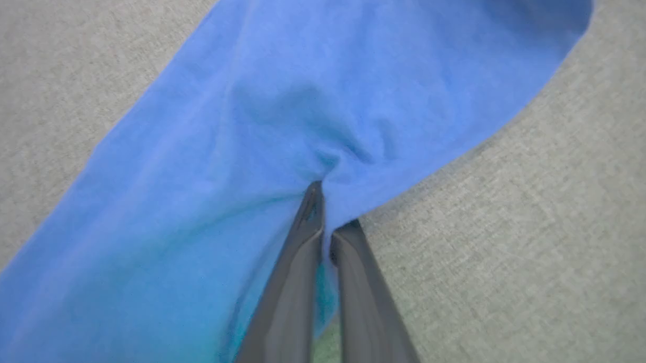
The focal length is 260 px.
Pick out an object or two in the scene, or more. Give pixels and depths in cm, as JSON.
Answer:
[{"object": "blue sleeve", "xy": [276, 96], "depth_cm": 9.3}]

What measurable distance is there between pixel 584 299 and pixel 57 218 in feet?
0.642

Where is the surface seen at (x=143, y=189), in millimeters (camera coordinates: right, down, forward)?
(-66, 3, 93)

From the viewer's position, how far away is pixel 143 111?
10.0cm

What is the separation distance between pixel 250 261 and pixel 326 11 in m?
0.102

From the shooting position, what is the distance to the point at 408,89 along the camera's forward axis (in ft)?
0.325

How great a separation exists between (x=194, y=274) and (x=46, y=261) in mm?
59

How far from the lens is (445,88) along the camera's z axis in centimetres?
9.9

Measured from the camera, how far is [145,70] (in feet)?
0.333

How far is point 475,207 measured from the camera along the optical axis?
91 mm

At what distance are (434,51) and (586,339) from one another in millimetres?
119

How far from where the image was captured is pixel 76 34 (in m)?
0.108

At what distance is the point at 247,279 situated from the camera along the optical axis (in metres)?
0.093

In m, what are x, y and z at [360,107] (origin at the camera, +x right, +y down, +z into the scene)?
(0.014, -0.029, 0.097)

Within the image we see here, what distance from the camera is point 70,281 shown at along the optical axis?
3.41 inches
